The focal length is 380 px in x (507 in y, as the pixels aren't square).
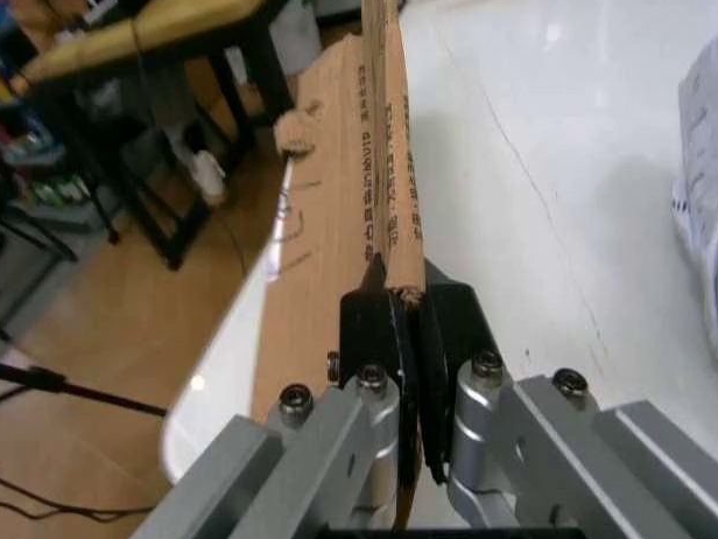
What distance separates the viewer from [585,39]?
0.890ft

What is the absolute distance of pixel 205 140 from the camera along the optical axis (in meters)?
1.587

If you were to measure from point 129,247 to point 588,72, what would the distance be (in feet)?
7.023

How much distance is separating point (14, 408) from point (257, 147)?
4.515 feet

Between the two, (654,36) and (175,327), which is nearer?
(654,36)

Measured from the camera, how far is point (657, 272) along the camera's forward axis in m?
0.162

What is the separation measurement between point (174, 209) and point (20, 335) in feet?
2.799

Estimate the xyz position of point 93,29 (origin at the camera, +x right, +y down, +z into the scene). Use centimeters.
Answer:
(-83.7, -56.7, 118.0)

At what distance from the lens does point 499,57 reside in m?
0.294

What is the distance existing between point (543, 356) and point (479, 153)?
0.385ft

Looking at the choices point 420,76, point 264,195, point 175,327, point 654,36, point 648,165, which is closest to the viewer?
point 648,165

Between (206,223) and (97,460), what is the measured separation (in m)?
0.874

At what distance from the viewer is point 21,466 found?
1.335 meters

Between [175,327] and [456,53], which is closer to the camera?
[456,53]

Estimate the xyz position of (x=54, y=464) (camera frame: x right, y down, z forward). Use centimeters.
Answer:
(-105.7, 50.8, 128.4)

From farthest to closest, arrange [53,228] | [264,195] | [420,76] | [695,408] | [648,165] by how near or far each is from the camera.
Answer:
1. [53,228]
2. [264,195]
3. [420,76]
4. [648,165]
5. [695,408]

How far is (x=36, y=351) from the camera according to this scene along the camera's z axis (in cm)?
168.1

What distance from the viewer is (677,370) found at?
0.140 meters

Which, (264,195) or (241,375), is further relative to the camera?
(264,195)

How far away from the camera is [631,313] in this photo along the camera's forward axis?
0.514 ft

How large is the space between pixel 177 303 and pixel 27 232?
1528mm

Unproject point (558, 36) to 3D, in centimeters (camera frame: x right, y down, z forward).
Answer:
(15.1, -13.2, 28.4)

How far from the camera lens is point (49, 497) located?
48.17 inches
